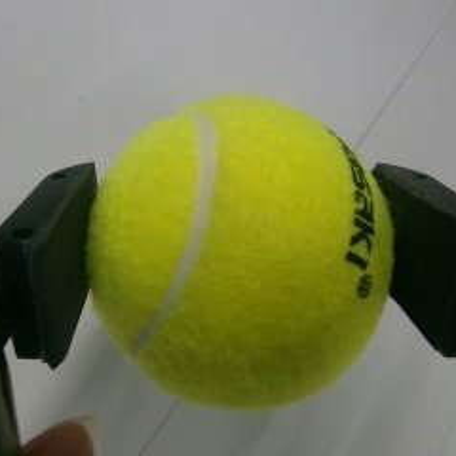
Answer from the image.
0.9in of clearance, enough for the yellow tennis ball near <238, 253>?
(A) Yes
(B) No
(B) No
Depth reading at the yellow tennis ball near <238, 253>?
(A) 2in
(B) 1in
(A) 2in
